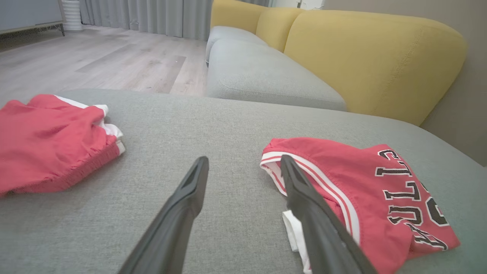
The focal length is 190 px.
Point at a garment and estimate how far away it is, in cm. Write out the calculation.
Pixel: (379, 200)
Opposite edges: (296, 138), (435, 251)
Size in the image = sqrt((435 - 296)^2 + (251 - 138)^2) = 179 px
Physical size ≈ 20.6 cm
Depth = focal length * physical size / size in the image = 190 * 20.6 / 179 = 21.9 cm
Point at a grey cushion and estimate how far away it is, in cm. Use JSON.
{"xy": [71, 230], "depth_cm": 16.4}
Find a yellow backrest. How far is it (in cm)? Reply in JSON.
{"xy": [386, 57], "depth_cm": 66.1}
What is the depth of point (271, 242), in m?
0.189
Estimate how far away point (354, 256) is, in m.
0.055
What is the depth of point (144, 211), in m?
0.189
